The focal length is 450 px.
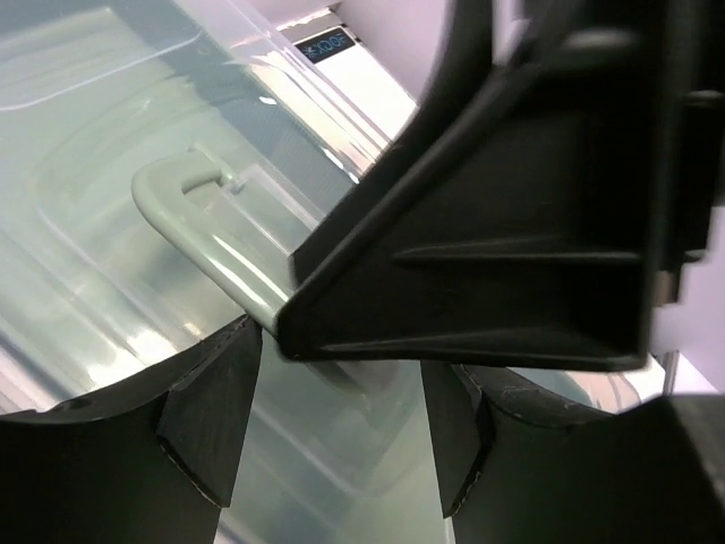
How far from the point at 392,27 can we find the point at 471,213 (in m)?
0.66

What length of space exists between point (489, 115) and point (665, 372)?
2.499 feet

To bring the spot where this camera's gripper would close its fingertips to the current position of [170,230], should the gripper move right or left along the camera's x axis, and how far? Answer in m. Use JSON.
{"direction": "left", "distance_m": 0.047}

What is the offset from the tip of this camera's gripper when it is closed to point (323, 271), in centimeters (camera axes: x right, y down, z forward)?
(-0.1, -1.8, -5.6)

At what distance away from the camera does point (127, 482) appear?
66mm

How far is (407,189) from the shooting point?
0.283 feet

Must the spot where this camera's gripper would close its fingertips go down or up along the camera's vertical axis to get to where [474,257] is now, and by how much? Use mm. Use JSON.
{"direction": "up", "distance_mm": 20}

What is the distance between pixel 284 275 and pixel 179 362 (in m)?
0.05

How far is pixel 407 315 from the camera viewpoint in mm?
95

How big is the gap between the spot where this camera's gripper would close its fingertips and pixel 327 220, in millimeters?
36

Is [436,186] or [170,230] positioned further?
[170,230]

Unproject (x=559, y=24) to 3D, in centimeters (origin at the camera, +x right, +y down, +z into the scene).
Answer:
(3.4, -4.2, 7.4)

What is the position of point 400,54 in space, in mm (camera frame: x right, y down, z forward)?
(69, -331, 660)

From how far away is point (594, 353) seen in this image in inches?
3.53

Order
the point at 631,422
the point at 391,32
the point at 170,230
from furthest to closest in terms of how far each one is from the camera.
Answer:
the point at 391,32, the point at 170,230, the point at 631,422

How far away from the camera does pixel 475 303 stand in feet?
0.31

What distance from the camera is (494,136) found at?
0.267ft

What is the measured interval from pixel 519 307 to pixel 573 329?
0.48 inches

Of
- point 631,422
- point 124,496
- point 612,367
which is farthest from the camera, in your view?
point 612,367

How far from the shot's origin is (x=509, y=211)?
0.284ft

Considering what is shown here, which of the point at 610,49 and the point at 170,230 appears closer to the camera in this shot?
the point at 610,49

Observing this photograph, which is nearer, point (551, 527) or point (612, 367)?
point (551, 527)

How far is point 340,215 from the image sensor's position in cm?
14.8

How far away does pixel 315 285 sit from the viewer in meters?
0.09

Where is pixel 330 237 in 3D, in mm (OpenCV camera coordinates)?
(-8, -13, 148)
